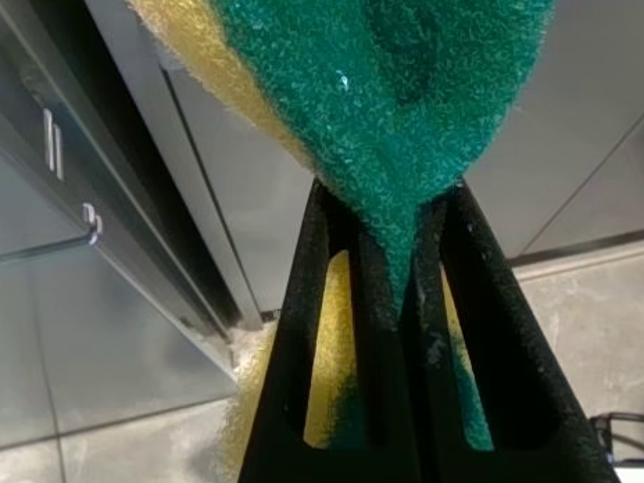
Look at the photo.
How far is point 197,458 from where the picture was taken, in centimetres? Roughly 109.7 cm
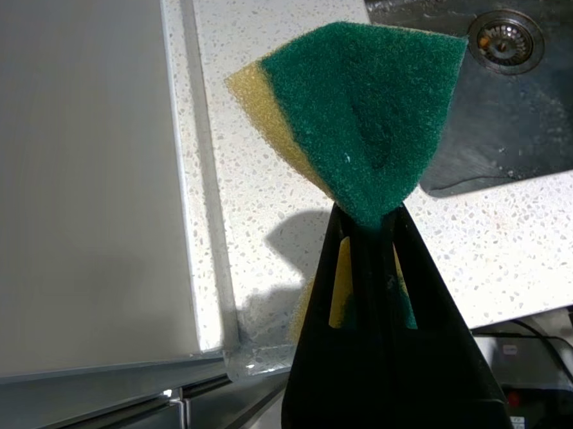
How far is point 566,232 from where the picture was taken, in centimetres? Roughly 29.9 cm
